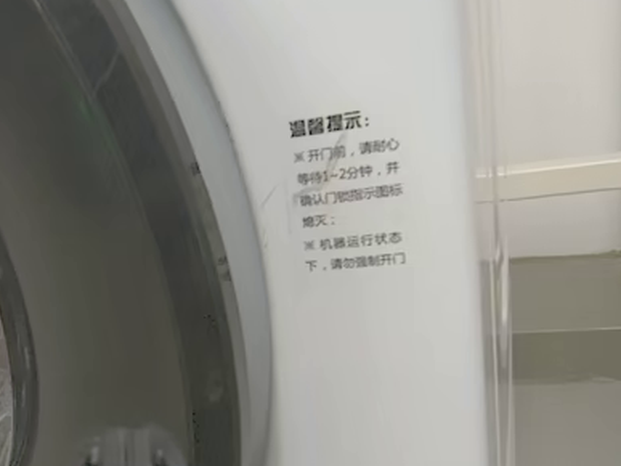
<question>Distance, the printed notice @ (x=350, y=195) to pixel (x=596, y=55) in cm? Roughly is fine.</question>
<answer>85</answer>
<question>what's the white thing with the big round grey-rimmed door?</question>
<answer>front-loading washer or dryer</answer>
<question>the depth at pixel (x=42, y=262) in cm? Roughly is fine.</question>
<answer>20</answer>
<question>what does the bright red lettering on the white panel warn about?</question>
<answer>lettering is dark grey, not red; it's about opening the door</answer>
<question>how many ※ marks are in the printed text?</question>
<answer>There are two ※ marks.</answer>
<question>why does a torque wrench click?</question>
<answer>It clicks to tell you the set torque has been reached.</answer>
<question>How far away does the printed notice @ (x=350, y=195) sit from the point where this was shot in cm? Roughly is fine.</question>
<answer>22</answer>
